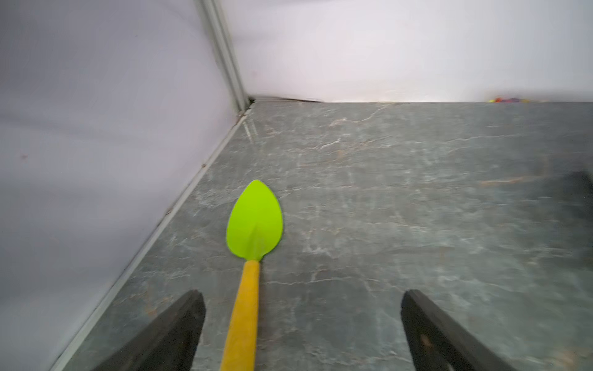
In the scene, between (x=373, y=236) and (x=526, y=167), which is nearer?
(x=373, y=236)

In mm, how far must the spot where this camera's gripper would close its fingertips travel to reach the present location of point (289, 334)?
122

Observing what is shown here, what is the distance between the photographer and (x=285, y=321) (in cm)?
19.5

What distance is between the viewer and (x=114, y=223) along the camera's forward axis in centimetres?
26.7

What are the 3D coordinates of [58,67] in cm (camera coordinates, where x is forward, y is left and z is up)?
(21.1, 24.4, 11.0)

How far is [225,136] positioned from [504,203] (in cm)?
43.8

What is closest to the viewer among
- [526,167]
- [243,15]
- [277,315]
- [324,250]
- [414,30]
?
[277,315]

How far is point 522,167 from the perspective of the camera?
268 millimetres

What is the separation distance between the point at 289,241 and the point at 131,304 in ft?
0.599

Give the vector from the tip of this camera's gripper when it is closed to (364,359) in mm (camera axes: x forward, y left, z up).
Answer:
(75, -55, -85)

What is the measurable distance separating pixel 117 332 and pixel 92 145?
19.4cm

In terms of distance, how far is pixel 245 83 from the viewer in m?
0.466

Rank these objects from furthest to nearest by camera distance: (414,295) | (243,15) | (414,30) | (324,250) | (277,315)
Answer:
(243,15) > (414,30) > (324,250) > (277,315) > (414,295)

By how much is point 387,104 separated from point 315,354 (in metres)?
0.398

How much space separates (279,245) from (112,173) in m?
0.230

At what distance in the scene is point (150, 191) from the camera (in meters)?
0.310

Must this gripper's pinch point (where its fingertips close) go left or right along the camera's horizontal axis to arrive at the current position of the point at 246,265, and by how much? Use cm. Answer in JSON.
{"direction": "left", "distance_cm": 5.5}

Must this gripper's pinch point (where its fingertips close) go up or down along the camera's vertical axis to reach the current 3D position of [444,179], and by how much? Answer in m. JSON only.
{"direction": "up", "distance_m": 0.055}

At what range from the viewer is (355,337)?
0.180 m

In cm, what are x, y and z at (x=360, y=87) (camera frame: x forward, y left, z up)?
(42.6, -12.9, 18.4)

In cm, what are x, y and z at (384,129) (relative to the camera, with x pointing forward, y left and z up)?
(36.0, -15.1, 8.6)

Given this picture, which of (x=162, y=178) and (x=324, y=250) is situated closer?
(x=324, y=250)

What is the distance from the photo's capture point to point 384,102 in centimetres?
41.3

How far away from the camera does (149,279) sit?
241 mm

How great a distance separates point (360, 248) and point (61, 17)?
382 millimetres

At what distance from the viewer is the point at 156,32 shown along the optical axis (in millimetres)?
304
